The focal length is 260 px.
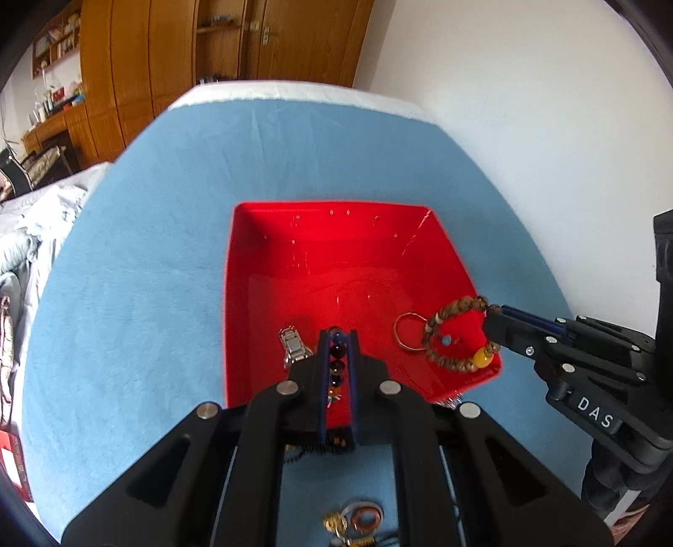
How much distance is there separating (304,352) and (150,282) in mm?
200

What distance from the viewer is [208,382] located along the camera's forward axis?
205 mm

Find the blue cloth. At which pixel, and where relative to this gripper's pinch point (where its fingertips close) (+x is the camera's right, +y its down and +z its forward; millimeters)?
(126, 273), offset (-265, -40, 112)

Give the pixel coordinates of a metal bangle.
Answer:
(408, 332)

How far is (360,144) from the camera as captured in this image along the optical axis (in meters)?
0.52

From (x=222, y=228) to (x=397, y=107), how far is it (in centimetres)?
86.6

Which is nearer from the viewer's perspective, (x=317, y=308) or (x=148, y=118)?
(x=317, y=308)

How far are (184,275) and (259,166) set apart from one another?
23.9cm

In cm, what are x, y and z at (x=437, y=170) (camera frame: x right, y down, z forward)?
(22.9, -24.9, 53.7)

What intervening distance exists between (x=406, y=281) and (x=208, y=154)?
41.8cm

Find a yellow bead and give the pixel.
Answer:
[482,358]

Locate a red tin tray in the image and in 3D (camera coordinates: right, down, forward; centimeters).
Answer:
(336,227), at (-0.3, -6.2, 31.9)

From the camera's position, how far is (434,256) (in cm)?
31.6

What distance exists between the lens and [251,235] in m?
0.29

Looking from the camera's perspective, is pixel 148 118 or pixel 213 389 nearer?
pixel 213 389

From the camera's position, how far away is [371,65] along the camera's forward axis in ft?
4.82

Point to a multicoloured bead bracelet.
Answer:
(336, 364)

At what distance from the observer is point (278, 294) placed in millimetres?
274

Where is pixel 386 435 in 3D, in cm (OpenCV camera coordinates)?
(1.4, 4.6, 6.5)

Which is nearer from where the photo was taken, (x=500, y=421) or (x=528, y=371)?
(x=500, y=421)

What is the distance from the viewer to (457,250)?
37.9cm

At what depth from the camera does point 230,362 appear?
17.2cm

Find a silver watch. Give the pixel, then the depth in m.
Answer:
(295,343), 0.223 m
